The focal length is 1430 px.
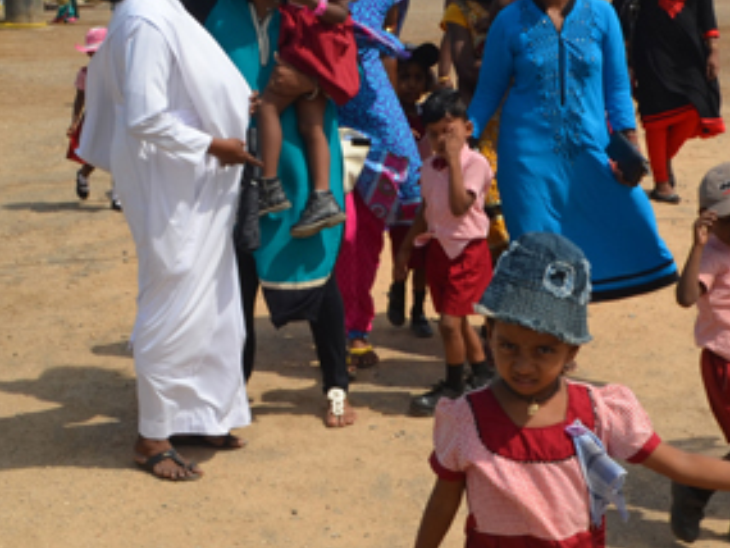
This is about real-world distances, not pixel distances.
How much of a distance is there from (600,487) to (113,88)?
9.82ft

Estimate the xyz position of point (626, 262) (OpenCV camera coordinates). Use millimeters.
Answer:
(1064, -46, 5789)

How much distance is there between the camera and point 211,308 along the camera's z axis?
5389mm

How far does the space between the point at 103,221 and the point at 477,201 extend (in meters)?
4.55

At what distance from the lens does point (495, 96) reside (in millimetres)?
5854

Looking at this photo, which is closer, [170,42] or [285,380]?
[170,42]

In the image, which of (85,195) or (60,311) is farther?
(85,195)

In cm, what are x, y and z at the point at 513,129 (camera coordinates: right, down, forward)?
(60, -58, 575)

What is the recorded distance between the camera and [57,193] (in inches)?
439

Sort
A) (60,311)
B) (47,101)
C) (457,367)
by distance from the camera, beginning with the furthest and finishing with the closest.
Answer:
(47,101) > (60,311) > (457,367)

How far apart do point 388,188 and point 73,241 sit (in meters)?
3.61

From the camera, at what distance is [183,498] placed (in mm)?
5261

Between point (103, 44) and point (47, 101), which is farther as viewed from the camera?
point (47, 101)

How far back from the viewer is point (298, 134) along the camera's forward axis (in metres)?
5.72

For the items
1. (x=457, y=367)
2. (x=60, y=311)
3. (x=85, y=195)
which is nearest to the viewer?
(x=457, y=367)

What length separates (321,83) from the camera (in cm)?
557

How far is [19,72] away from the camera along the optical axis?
1955 cm

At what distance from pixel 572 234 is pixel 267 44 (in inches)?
56.2

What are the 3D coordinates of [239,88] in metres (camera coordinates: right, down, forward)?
(-0.45, -0.68, 5.31)

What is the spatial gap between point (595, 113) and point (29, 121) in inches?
408

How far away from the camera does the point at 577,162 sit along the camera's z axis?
5.72 metres

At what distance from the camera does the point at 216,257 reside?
5417 millimetres

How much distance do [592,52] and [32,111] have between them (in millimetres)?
11168
